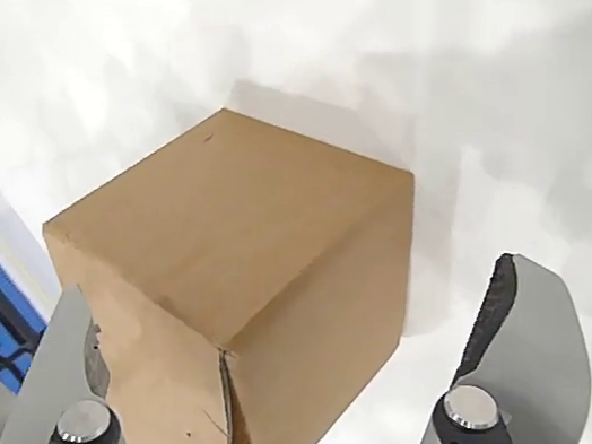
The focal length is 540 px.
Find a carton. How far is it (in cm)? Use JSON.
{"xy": [251, 244], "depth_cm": 14.1}
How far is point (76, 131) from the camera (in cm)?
31.1
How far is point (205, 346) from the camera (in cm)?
12.3
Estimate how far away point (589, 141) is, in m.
0.115
